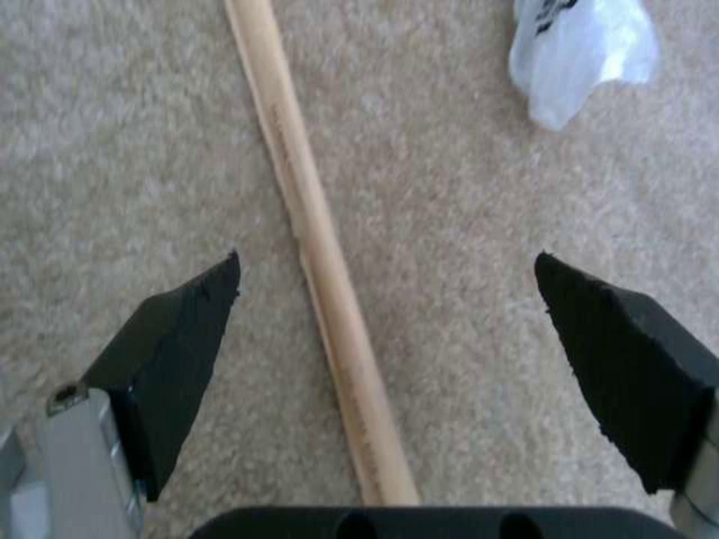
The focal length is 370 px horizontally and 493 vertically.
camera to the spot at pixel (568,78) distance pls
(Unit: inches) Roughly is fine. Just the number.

8

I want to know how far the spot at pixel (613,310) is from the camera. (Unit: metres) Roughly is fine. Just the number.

0.09

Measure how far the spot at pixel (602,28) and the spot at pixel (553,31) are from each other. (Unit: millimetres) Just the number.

27

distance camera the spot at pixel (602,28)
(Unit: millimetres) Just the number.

196

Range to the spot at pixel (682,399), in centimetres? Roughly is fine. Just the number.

7

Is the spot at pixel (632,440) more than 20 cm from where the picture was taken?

no

